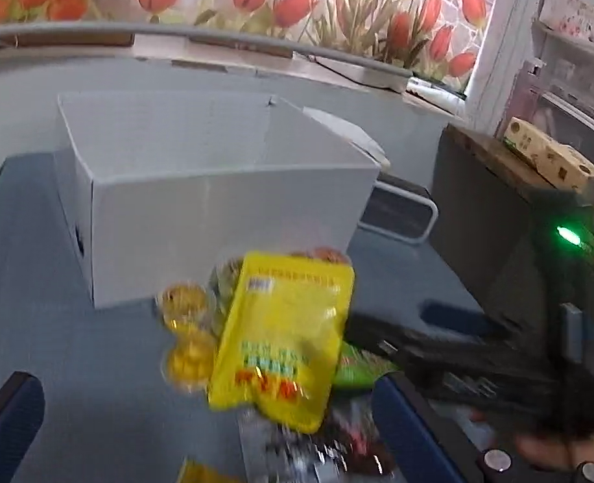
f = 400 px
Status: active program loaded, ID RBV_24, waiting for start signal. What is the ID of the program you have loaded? The loaded program's ID is RBV_24.
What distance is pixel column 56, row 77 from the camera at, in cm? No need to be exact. 47 cm
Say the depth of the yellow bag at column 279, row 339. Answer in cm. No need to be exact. 27 cm
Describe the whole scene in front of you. A large white box sits on a grey-blue surface, with a yellow packet and several other small packaged items in front of it. A dark robotic gripper with a green light reaches in from the right. Behind the box is a window area with a red tulip pattern, and shelves stand at the right.
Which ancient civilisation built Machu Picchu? Machu Picchu was built by the Inca in the 15th century.
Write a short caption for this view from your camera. Snack packets beside a white box
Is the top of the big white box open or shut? The top of the big white box is open.
